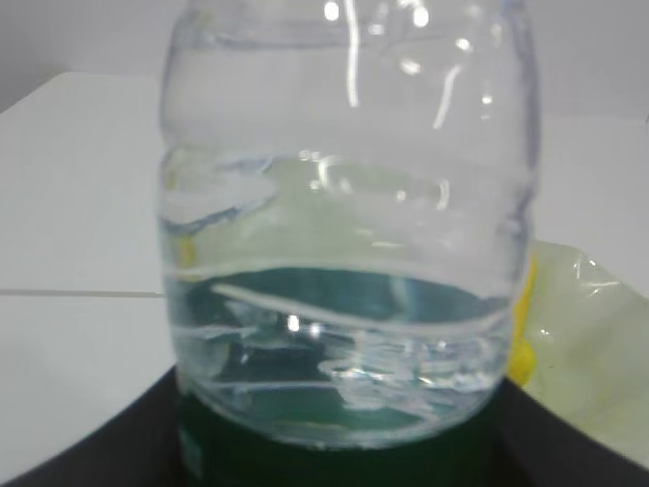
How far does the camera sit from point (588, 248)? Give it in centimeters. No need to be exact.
52
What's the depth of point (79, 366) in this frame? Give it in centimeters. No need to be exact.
31
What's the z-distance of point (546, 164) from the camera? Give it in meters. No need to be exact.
0.73
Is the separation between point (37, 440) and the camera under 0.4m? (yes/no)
Yes.
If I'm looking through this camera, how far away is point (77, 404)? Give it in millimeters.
282
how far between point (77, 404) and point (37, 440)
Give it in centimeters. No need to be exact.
3
